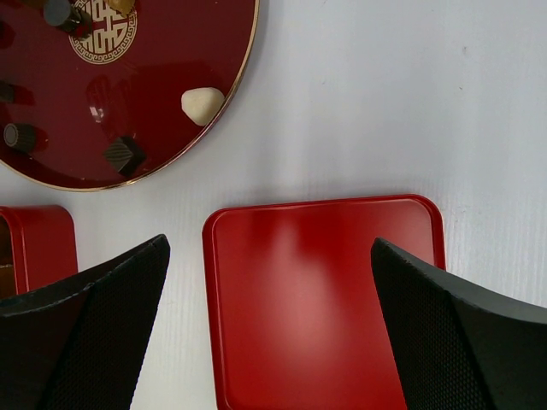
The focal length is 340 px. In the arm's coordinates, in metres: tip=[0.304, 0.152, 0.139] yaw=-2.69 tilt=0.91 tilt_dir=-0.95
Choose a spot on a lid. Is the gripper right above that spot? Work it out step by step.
Lid: at (301, 341)
Where the gripper would land: (302, 230)
Error right in the picture ≈ 0.000 m
Error up in the picture ≈ -0.090 m
Picture right, in the arm's axes = (cos(yaw), sin(yaw)) = (cos(-2.69), sin(-2.69)) = (-0.900, -0.436)
Picture up, in the arm's axes = (-sin(yaw), cos(yaw)) = (0.436, -0.900)
Move = error right · picture right + error up · picture up = 0.000 · (-0.900, -0.436) + (-0.090) · (0.436, -0.900) = (-0.039, 0.081) m
Goal = tip + move = (0.304, 0.152) + (-0.039, 0.081) = (0.265, 0.233) m
Length of the move = √((-0.039)² + 0.081²) = 0.090 m
Lined up (within 0.02 m)? 0.090 ≥ 0.02, so no
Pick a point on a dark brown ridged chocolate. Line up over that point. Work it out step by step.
Dark brown ridged chocolate: at (124, 154)
Where the gripper would land: (302, 230)
Error right in the picture ≈ -0.147 m
Error up in the picture ≈ 0.061 m
Picture right, in the arm's axes = (cos(yaw), sin(yaw)) = (cos(-2.69), sin(-2.69)) = (-0.900, -0.436)
Picture up, in the arm's axes = (-sin(yaw), cos(yaw)) = (0.436, -0.900)
Move = error right · picture right + error up · picture up = -0.147 · (-0.900, -0.436) + 0.061 · (0.436, -0.900) = (0.159, 0.009) m
Goal = tip + move = (0.304, 0.152) + (0.159, 0.009) = (0.463, 0.161) m
Length of the move = √(0.159² + 0.009²) = 0.159 m
Lined up before the move (within 0.02 m)? 0.159 ≥ 0.02, so no
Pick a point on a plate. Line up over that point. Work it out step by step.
Plate: at (101, 89)
Where the gripper would land: (302, 230)
Error right in the picture ≈ -0.180 m
Error up in the picture ≈ 0.123 m
Picture right, in the arm's axes = (cos(yaw), sin(yaw)) = (cos(-2.69), sin(-2.69)) = (-0.900, -0.436)
Picture up, in the arm's axes = (-sin(yaw), cos(yaw)) = (0.436, -0.900)
Move = error right · picture right + error up · picture up = -0.180 · (-0.900, -0.436) + 0.123 · (0.436, -0.900) = (0.216, -0.032) m
Goal = tip + move = (0.304, 0.152) + (0.216, -0.032) = (0.520, 0.120) m
Length of the move = √(0.216² + (-0.032)²) = 0.218 m
Lined up before the move (within 0.02 m)? 0.218 ≥ 0.02, so no
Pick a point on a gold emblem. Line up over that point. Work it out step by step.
Gold emblem: at (111, 38)
Where the gripper would land: (302, 230)
Error right in the picture ≈ -0.170 m
Error up in the picture ≈ 0.167 m
Picture right, in the arm's axes = (cos(yaw), sin(yaw)) = (cos(-2.69), sin(-2.69)) = (-0.900, -0.436)
Picture up, in the arm's axes = (-sin(yaw), cos(yaw)) = (0.436, -0.900)
Move = error right · picture right + error up · picture up = -0.170 · (-0.900, -0.436) + 0.167 · (0.436, -0.900) = (0.226, -0.076) m
Goal = tip + move = (0.304, 0.152) + (0.226, -0.076) = (0.530, 0.076) m
Length of the move = √(0.226² + (-0.076)²) = 0.238 m
Lined up before the move (within 0.02 m)? 0.238 ≥ 0.02, so no
